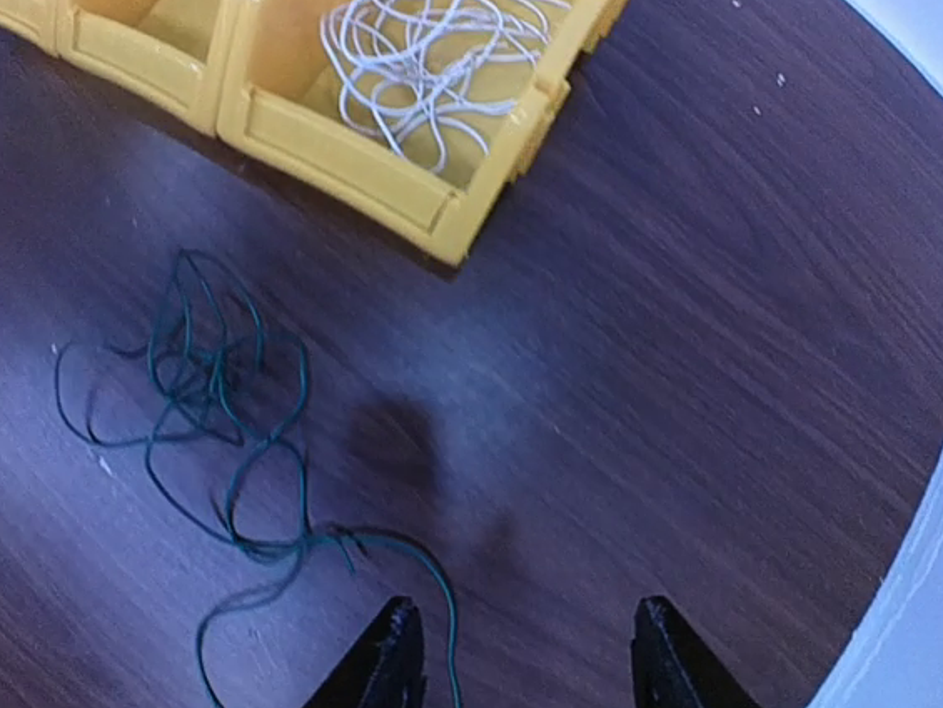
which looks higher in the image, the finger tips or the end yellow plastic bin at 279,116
the end yellow plastic bin at 279,116

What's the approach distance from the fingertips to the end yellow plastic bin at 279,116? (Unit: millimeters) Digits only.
150

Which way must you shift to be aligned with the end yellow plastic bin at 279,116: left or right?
left

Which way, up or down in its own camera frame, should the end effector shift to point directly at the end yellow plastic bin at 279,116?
up

